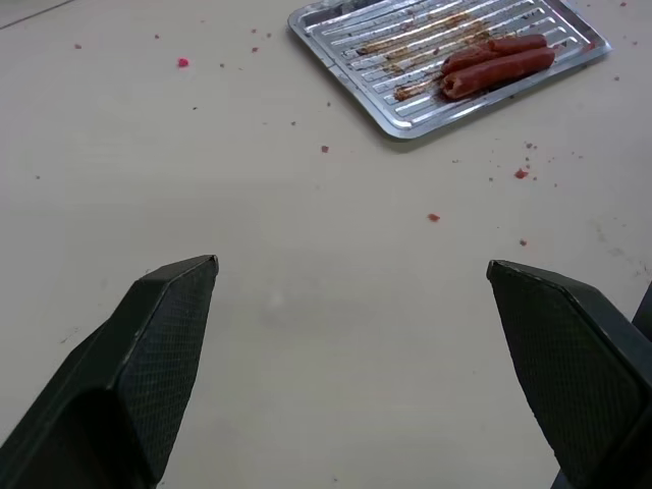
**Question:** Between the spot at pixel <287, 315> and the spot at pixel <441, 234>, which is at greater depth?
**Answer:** My answer is the spot at pixel <441, 234>.

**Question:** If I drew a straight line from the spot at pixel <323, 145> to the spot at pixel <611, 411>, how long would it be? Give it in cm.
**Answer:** They're about 20.1 centimetres apart.

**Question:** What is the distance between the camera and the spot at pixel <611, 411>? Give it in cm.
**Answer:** 5.9 centimetres or so.

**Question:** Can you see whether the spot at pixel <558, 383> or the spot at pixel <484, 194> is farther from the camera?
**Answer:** That would be the spot at pixel <484, 194>.

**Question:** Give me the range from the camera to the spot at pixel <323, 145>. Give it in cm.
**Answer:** About 23.6 centimetres from the camera.

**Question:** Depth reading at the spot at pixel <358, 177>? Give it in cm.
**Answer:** I'd estimate 22.5 centimetres.

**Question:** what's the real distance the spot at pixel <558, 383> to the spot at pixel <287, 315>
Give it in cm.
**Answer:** I'd say 12.5 centimetres.

